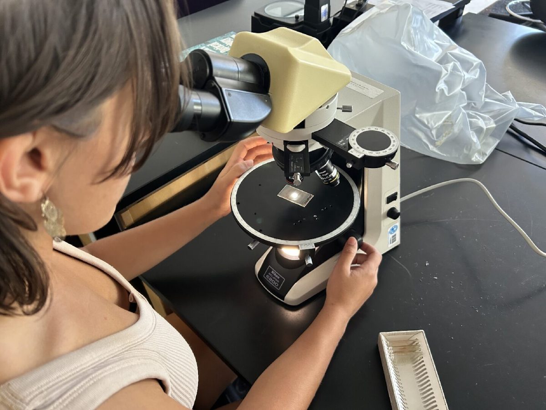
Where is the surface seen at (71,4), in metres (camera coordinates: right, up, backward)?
(-0.17, 0.17, -0.34)

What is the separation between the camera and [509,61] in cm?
136

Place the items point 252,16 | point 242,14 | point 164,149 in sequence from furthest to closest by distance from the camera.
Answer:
point 242,14
point 252,16
point 164,149

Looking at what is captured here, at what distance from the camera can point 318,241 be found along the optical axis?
68 cm

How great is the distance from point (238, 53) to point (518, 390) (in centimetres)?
68

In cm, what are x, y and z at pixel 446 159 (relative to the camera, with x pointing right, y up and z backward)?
(45, 12, -106)

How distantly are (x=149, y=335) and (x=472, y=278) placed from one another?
0.60m

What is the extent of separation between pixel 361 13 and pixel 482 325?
91 cm

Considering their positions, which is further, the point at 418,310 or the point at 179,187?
the point at 179,187

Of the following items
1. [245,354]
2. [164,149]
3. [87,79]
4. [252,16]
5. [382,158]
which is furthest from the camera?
[252,16]

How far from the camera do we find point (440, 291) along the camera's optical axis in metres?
0.78

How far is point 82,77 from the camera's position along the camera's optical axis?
0.35 meters

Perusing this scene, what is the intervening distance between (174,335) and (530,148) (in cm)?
99

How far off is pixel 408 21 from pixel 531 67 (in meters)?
0.58

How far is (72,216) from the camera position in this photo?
0.48 m

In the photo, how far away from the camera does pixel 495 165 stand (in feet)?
3.37

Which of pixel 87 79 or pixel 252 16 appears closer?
pixel 87 79

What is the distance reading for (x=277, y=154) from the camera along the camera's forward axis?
66cm

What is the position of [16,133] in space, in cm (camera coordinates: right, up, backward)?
(-21, 6, -34)

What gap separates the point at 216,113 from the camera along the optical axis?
0.48m

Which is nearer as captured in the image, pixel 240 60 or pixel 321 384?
pixel 240 60

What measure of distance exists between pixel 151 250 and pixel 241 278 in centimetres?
20

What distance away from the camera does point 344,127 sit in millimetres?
630
